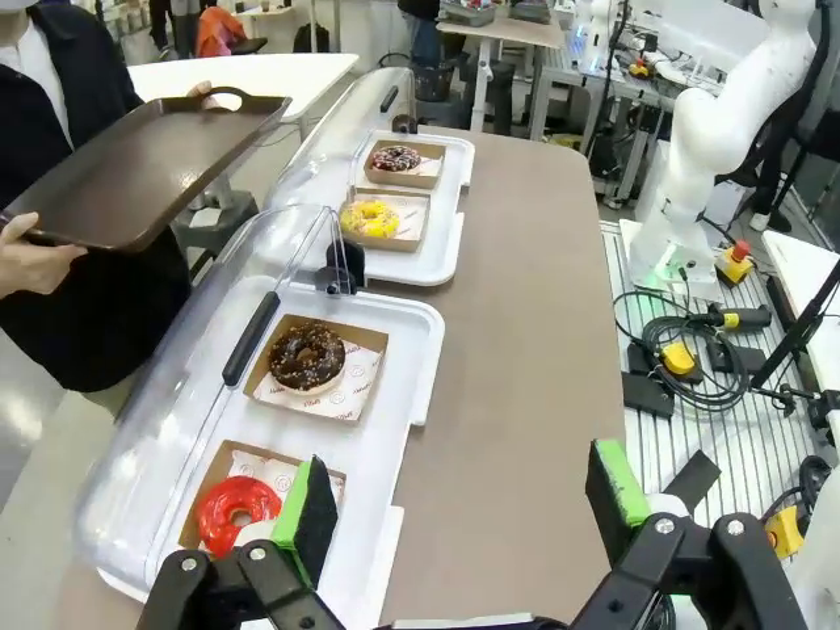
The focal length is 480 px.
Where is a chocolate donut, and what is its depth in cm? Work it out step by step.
Location: (307, 357)
Opposite edges: (280, 384), (332, 332)
Span in pixels = sqrt((332 - 280)**2 + (384 - 332)**2) = 74 px
Physical span ~ 8.9 cm
Depth = focal length * physical span / span in pixels = 480 * 8.9 / 74 = 57.7 cm
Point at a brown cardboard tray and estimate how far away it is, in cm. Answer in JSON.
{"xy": [410, 204], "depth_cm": 79.9}
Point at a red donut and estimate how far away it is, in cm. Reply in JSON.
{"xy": [238, 495], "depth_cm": 43.2}
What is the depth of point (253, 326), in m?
0.363
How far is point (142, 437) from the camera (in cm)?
46.7
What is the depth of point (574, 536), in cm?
45.4
